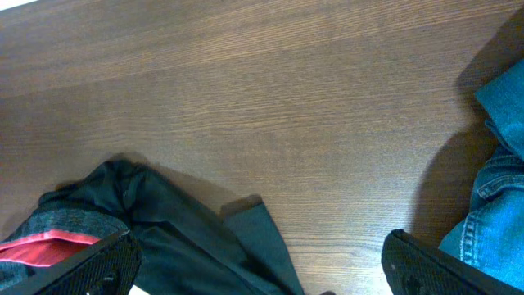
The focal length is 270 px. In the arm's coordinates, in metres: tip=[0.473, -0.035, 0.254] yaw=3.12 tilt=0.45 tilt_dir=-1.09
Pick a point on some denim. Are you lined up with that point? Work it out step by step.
Denim: at (485, 240)
Where the gripper would land: (306, 165)
Gap right in the picture ~ 0.173 m
Gap up in the picture ~ -0.059 m
Picture right, in the arm's axes = (cos(yaw), sin(yaw)) = (cos(3.12), sin(3.12)) = (-1.000, 0.022)
Picture up, in the arm's axes = (-sin(yaw), cos(yaw)) = (-0.022, -1.000)
Move = gap right * picture right + gap up * picture up = 0.173 * (-1.000, 0.022) + (-0.059) * (-0.022, -1.000) = (-0.172, 0.063) m
Goal = tip + move = (0.473, -0.035) + (-0.172, 0.063) = (0.301, 0.028) m
Length of the move = sqrt((-0.172)**2 + 0.063**2) = 0.183 m
Lined up (within 0.02 m)? 0.183 >= 0.02, so no
